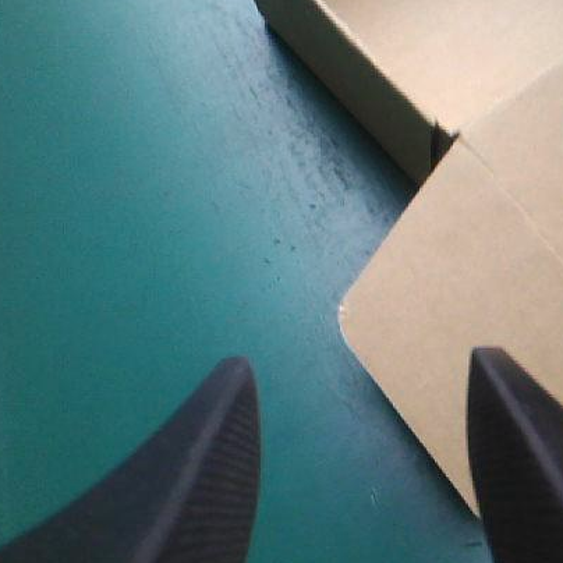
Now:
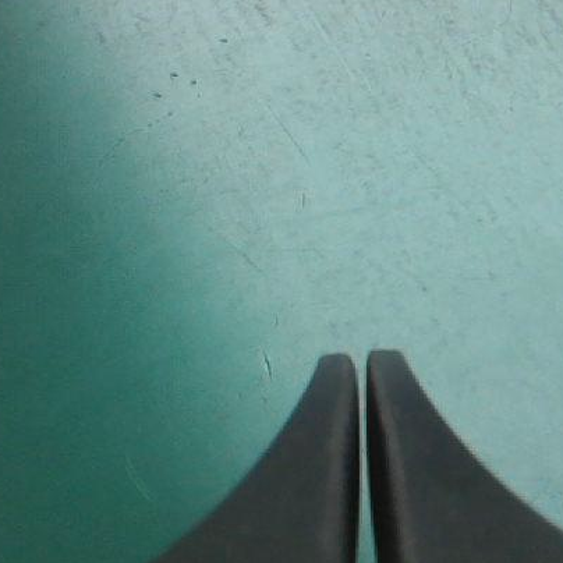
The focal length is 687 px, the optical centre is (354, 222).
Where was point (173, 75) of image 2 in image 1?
[276, 243]
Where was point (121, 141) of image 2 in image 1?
[245, 308]
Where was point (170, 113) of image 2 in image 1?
[278, 281]
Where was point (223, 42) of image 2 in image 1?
[312, 209]
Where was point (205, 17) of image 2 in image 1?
[294, 183]
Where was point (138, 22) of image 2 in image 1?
[242, 191]
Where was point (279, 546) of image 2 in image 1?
on the gripper
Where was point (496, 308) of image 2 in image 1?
hidden
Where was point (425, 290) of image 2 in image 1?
hidden
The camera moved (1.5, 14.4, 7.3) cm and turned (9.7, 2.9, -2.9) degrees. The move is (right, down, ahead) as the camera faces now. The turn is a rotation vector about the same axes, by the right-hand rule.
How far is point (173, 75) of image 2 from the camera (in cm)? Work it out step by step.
In image 1: (276, 243)
Lens distortion: small
Without the rotation = (276, 243) rotated by (-9.7, -2.9, 2.9) degrees = (235, 357)
Parallax in y = 357 - 75 = 282 px
Pixels from centre = 357 - 222 = 135 px
Depth = (focal length * move down - pixels from centre * move ahead) / parallax = (687 * 14.4 - 135 * 7.3) / 282 = (9892.8 - 985.5) / 282 = 8907.3 / 282 = 31.6 cm
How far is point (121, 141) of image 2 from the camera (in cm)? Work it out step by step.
In image 1: (245, 308)
Lens distortion: small
Without the rotation = (245, 308) rotated by (-9.7, -2.9, 2.9) degrees = (197, 424)
Parallax in y = 424 - 141 = 283 px
Pixels from centre = 424 - 222 = 202 px
Depth = (focal length * move down - pixels from centre * move ahead) / parallax = (687 * 14.4 - 202 * 7.3) / 283 = (9892.8 - 1474.6) / 283 = 8418.2 / 283 = 29.7 cm
